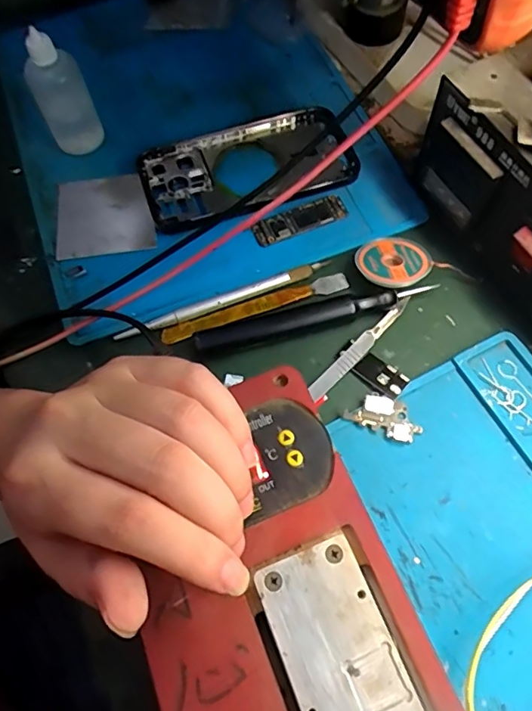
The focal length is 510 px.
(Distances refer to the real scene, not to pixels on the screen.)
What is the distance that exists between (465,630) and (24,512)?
0.203 meters

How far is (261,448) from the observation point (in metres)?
0.225

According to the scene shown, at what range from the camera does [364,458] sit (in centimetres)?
27.4

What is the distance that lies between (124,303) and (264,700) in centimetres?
20.4

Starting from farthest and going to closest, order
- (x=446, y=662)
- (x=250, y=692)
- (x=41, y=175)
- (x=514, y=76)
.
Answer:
(x=41, y=175), (x=514, y=76), (x=446, y=662), (x=250, y=692)

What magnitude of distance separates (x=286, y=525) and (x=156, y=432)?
0.234ft

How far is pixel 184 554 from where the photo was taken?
16.8cm

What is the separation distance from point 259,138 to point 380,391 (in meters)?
0.206

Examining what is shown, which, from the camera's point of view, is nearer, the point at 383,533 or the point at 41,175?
the point at 383,533

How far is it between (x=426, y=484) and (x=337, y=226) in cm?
17.2

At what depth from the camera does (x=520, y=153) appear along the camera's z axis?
0.819 ft

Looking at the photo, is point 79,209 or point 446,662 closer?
point 446,662

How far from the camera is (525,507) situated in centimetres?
26.1

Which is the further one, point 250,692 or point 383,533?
point 383,533

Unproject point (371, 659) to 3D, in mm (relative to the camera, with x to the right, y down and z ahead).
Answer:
(38, 111, 187)

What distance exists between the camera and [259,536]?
0.209 meters

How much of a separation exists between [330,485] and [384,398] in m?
0.088

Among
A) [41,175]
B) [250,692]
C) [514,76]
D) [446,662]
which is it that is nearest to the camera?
[250,692]

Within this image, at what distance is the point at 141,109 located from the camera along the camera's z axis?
0.351 metres

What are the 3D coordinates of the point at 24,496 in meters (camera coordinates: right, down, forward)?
(-0.082, 0.048, 0.173)

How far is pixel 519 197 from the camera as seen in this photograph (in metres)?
0.262

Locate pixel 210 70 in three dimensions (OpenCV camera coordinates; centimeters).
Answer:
(-4.2, -21.7, 38.7)

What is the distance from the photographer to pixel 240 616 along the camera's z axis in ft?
0.644
